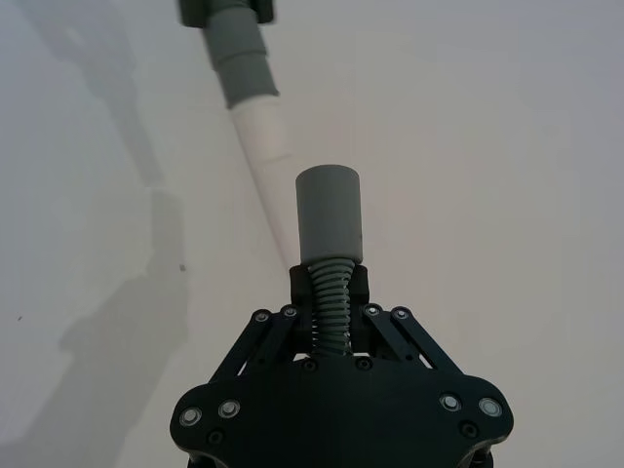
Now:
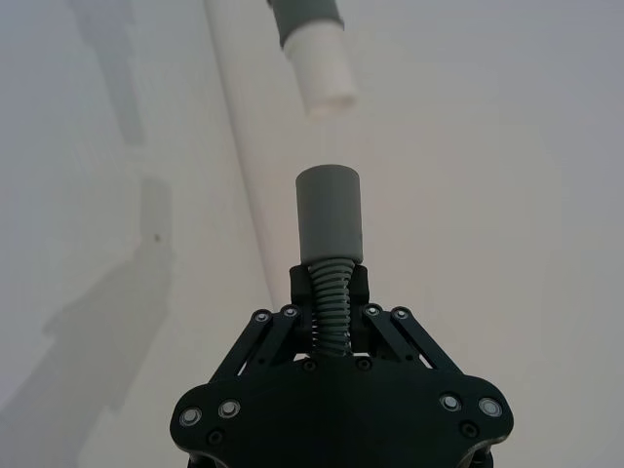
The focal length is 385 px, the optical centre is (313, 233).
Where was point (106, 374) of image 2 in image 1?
[145, 417]
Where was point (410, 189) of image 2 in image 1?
[422, 187]
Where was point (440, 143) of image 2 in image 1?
[447, 137]
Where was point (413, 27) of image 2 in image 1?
[406, 23]
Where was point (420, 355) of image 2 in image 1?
on the gripper
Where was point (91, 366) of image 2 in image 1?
[130, 411]
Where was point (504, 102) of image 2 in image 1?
[508, 87]
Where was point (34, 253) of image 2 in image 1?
[63, 311]
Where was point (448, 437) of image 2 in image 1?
on the gripper
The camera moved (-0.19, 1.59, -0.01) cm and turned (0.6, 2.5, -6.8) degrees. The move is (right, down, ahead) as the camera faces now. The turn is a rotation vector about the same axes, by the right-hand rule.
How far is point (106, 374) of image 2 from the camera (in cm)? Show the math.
In image 1: (145, 417)
Lens distortion: small
Corrected for the turn = (145, 417) rotated by (-0.6, -2.5, 6.8) degrees = (102, 403)
Shift in y = 403 − 374 = 29 px
Pixels from centre = 403 − 233 = 170 px
Depth = (focal length × move down − pixels from centre × move ahead) / shift = (385 × 1.59 − 170 × (-0.01)) / 29 = (612.15 − (-1.7)) / 29 = 613.85 / 29 = 21.2 cm
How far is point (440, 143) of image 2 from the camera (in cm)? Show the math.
In image 1: (447, 137)
Lens distortion: small
Corrected for the turn = (447, 137) rotated by (-0.6, -2.5, 6.8) degrees = (438, 158)
Shift in y = 158 − 143 = 15 px
Pixels from centre = 158 − 233 = -75 px
Depth = (focal length × move down − pixels from centre × move ahead) / shift = (385 × 1.59 − (-75) × (-0.01)) / 15 = (612.15 − 0.75) / 15 = 611.4 / 15 = 40.8 cm
